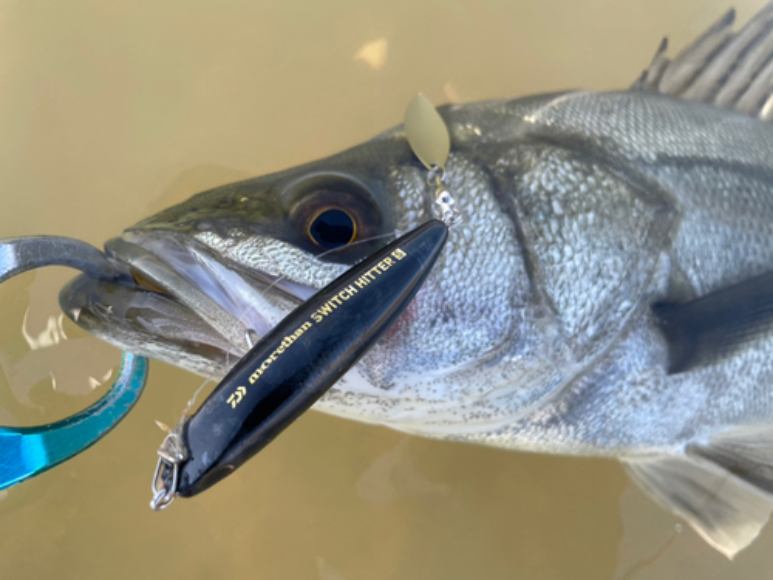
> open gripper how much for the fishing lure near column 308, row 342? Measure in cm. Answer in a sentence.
From the image, the width of the fishing lure near column 308, row 342 is estimated at 1.6 cm.
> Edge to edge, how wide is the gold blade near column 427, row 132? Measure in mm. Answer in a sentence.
A grasp on the gold blade near column 427, row 132 requires a jaw opening of about 12 mm.
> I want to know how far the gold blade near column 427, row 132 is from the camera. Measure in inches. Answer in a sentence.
In this image, the depth of the gold blade near column 427, row 132 is roughly 6.2 in.
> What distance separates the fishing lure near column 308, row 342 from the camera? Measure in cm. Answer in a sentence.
The fishing lure near column 308, row 342 appears at a camera distance of 11.3 cm.
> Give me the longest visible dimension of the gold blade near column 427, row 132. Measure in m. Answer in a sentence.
Physically, the gold blade near column 427, row 132 is about 0.021 m in length.
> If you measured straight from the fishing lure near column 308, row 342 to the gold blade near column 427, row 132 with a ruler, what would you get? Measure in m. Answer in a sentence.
As the crow flies, the fishing lure near column 308, row 342 to the gold blade near column 427, row 132 is 0.076 m.
